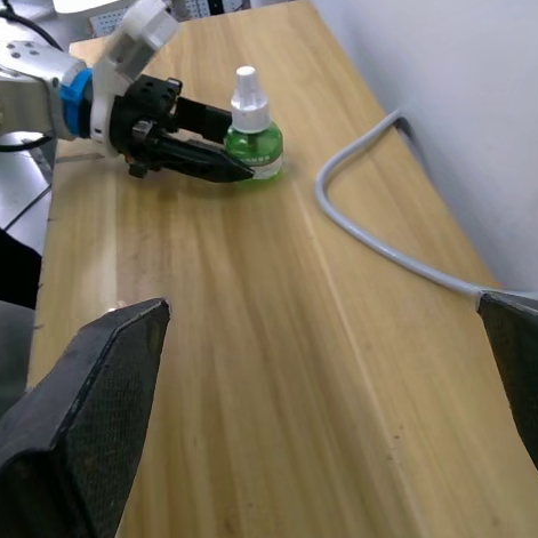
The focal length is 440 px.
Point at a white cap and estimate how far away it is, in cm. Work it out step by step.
Location: (250, 110)
Opposite edges: (246, 66), (253, 133)
Size in pixels = √((253 − 246)² + (133 − 66)²) = 67 px
Actual size ≈ 4.5 cm
Distance = focal length × actual size ÷ size in pixels = 440 × 4.5 ÷ 67 = 29.6 cm
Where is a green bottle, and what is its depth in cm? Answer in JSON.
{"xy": [254, 141], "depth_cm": 32.1}
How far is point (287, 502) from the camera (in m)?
0.199
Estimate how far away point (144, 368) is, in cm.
8.7
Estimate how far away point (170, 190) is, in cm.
33.5
